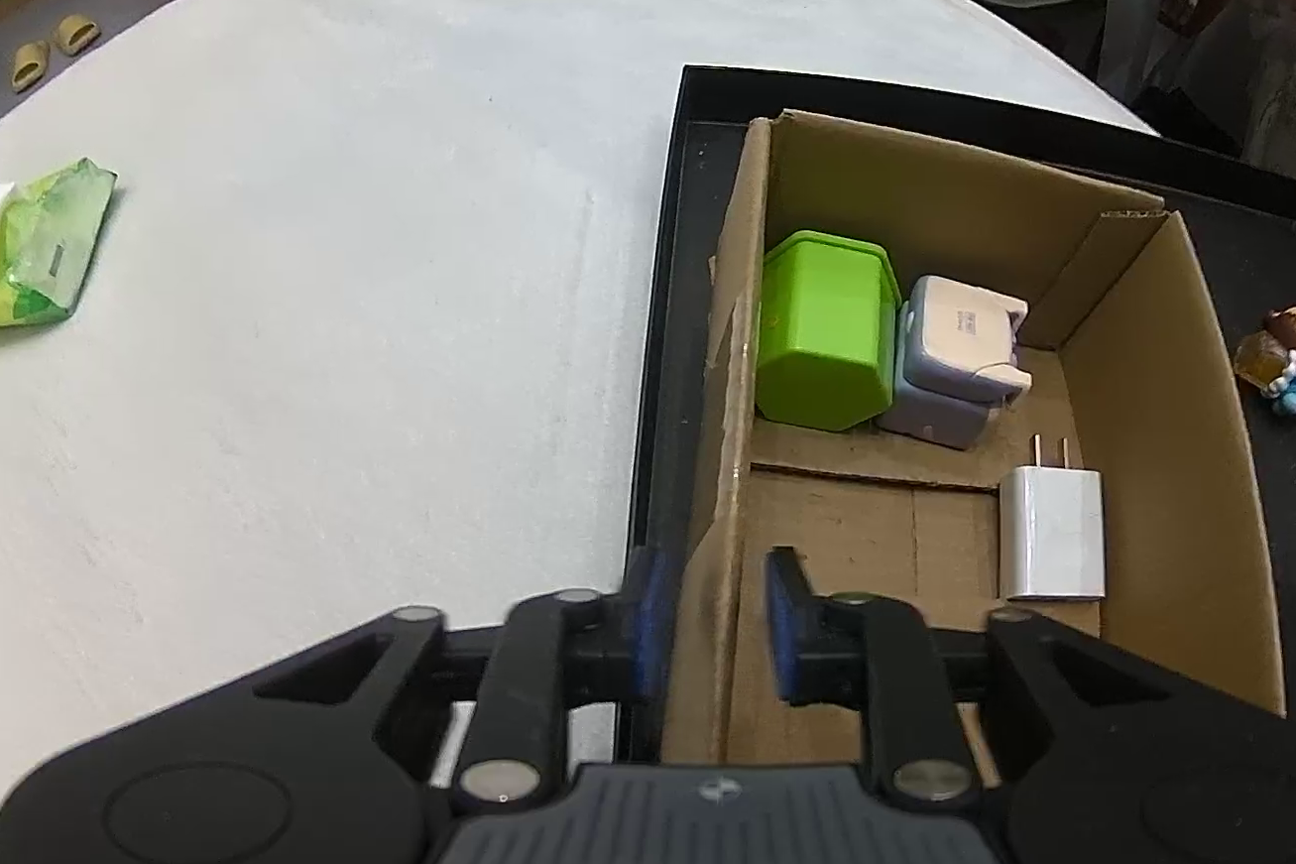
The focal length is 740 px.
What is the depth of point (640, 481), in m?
0.235
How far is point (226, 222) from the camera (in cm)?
30.7
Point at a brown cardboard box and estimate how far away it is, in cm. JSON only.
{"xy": [1129, 369], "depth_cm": 23.7}
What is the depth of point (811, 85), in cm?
33.5
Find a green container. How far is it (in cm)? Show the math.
Location: (826, 311)
Endpoints: (820, 429), (834, 235)
Size in the image = √((834 − 820)² + (429 − 235)²) = 195 px
Real size ≈ 6.6 cm
Distance = focal length × real size ÷ size in the image = 740 × 6.6 ÷ 195 = 25.0 cm
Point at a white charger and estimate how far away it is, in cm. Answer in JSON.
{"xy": [1052, 513], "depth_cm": 23.2}
